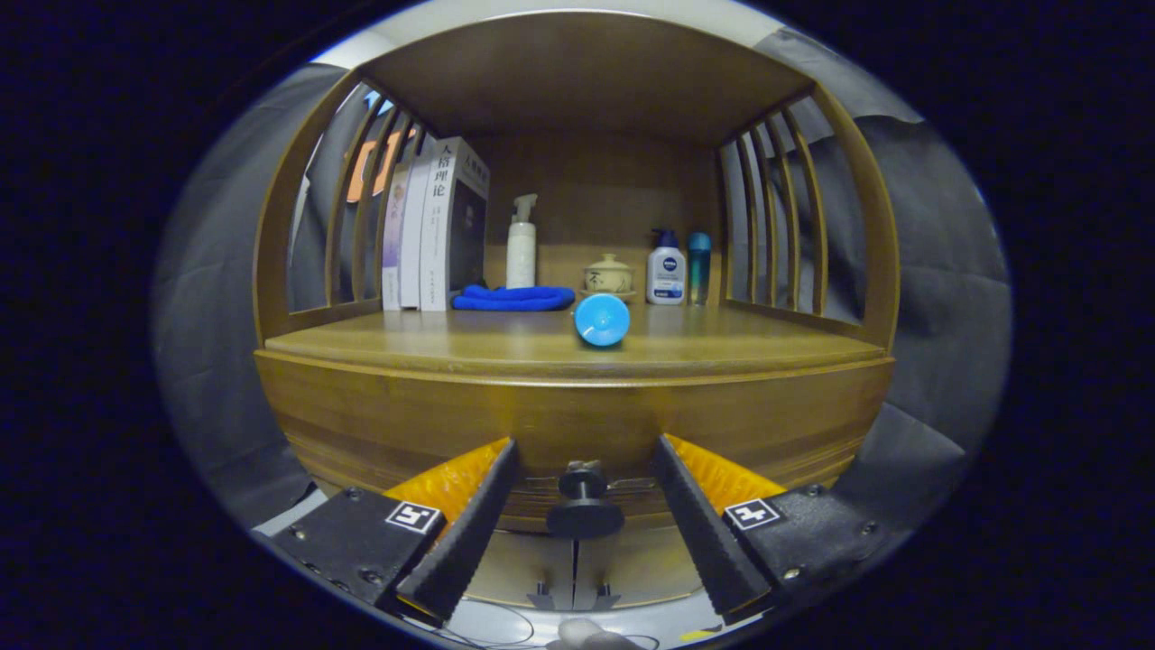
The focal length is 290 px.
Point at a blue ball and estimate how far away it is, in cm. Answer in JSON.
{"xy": [603, 312], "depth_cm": 16.2}
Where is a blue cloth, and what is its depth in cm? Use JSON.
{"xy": [535, 299], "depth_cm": 33.2}
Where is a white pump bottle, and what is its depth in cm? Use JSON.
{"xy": [523, 233], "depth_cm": 40.5}
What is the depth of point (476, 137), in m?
0.390
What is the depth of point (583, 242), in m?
0.454
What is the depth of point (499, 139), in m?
0.398
